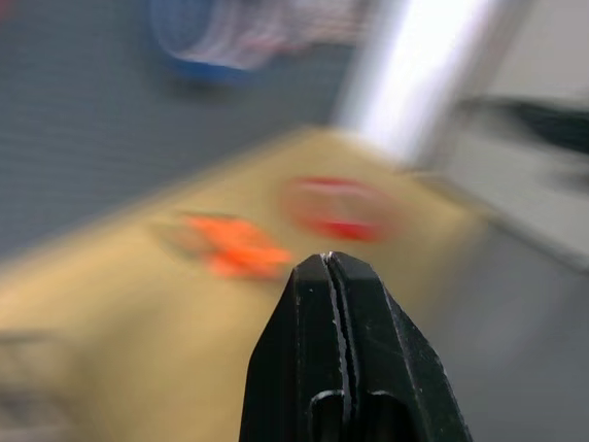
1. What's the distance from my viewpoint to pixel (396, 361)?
0.063 metres.
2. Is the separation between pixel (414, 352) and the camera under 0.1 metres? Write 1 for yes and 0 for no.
1
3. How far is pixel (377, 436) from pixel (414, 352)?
0.015 metres.
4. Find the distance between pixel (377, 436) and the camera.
0.060 metres.
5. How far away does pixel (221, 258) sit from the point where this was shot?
0.413 metres.
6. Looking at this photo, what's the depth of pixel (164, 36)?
0.298 metres.
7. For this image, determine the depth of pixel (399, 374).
0.061 metres.
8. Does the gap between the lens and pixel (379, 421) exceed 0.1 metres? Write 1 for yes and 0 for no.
0
